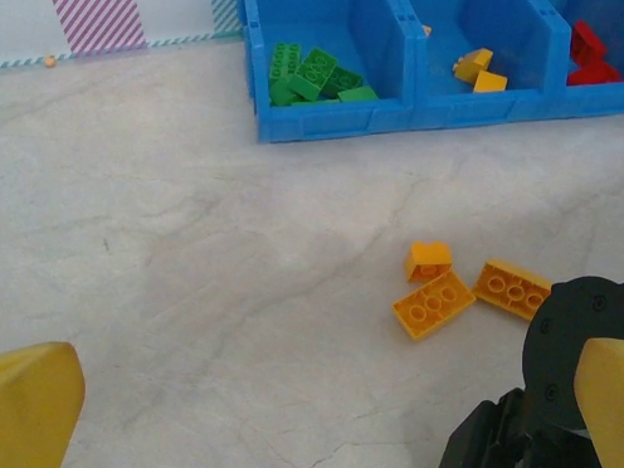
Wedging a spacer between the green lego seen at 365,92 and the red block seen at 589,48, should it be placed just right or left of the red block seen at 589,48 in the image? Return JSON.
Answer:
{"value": "left"}
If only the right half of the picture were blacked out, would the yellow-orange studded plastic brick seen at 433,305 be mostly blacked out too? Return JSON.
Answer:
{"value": "yes"}
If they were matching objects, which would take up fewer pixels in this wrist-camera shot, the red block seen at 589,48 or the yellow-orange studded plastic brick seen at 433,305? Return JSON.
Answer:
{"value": "the red block"}
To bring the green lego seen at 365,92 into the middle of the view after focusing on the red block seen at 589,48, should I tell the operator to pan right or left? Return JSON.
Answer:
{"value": "left"}
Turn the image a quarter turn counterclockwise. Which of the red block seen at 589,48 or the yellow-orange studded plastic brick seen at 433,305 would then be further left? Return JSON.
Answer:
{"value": "the red block"}
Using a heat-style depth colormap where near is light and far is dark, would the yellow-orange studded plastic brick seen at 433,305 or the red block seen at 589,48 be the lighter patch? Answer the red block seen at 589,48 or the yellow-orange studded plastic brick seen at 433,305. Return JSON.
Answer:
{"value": "the yellow-orange studded plastic brick"}
